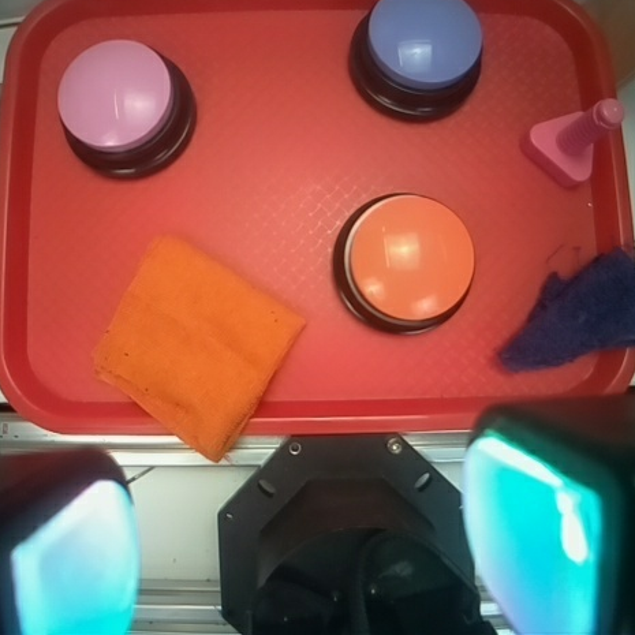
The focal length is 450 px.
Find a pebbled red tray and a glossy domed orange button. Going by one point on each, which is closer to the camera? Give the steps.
Pebbled red tray: at (287, 144), depth ~ 29.1 cm
Glossy domed orange button: at (410, 261), depth ~ 25.5 cm
Compare the depths: 25.5 < 29.1
Closer: glossy domed orange button
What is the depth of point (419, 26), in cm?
26.4
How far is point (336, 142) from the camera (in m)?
0.292
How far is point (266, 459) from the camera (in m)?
0.273
